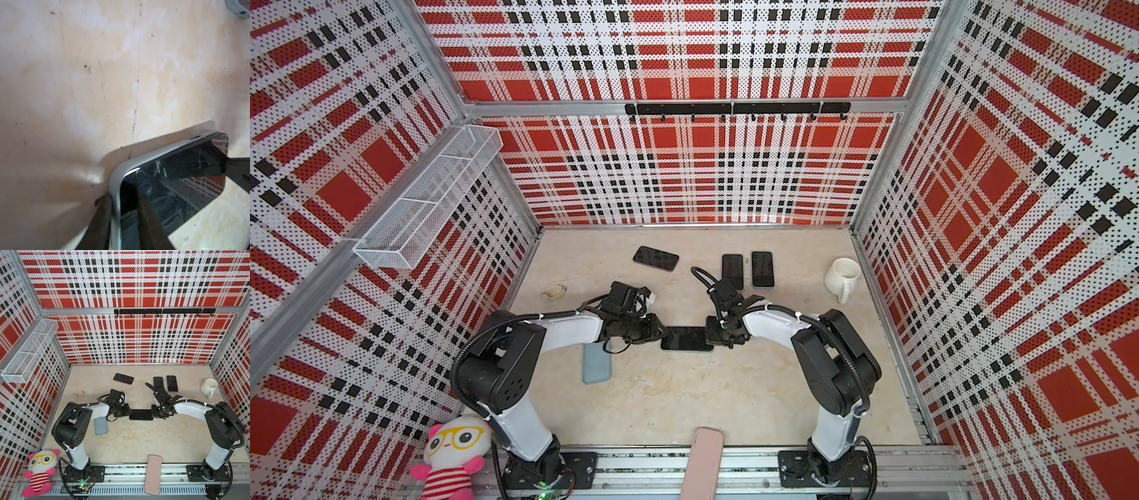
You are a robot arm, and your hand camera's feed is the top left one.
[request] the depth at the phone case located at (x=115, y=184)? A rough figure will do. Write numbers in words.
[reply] nine centimetres
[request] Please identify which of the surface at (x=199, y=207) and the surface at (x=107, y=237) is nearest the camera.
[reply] the surface at (x=107, y=237)
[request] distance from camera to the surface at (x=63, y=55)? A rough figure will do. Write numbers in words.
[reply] seven centimetres
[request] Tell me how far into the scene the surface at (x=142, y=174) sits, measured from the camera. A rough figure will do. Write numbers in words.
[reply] ten centimetres
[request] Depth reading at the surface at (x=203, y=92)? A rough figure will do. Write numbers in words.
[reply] fifteen centimetres
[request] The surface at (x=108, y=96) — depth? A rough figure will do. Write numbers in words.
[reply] nine centimetres
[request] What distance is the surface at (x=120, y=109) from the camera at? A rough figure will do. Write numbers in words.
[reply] ten centimetres
